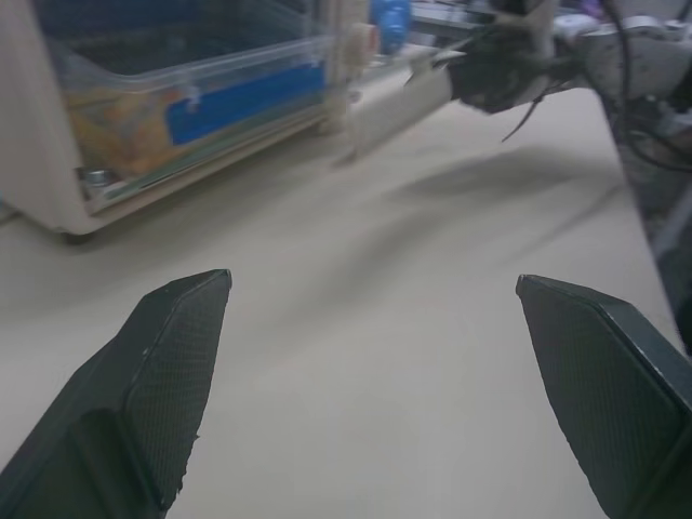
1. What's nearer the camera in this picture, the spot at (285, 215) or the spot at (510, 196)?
the spot at (285, 215)
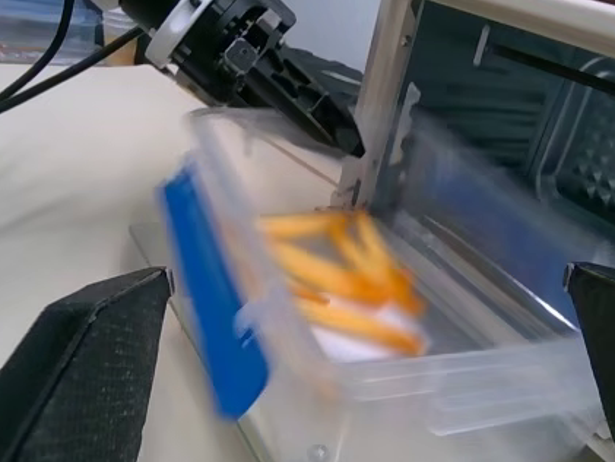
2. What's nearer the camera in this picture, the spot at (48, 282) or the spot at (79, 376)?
the spot at (79, 376)
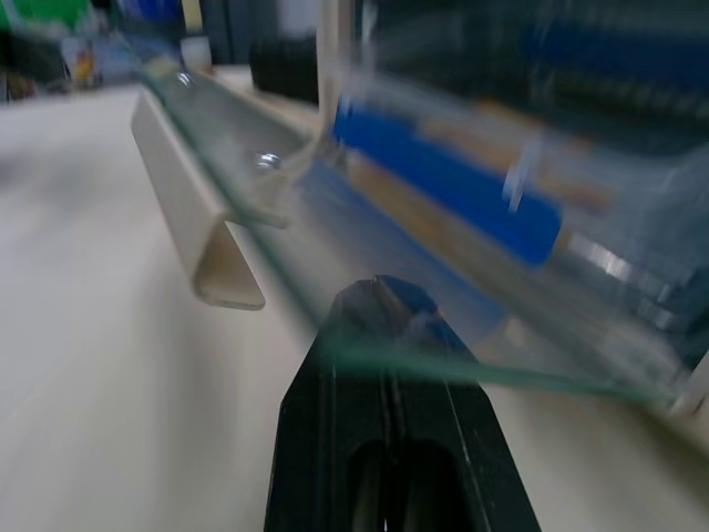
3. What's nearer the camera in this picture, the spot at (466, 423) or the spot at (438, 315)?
the spot at (466, 423)
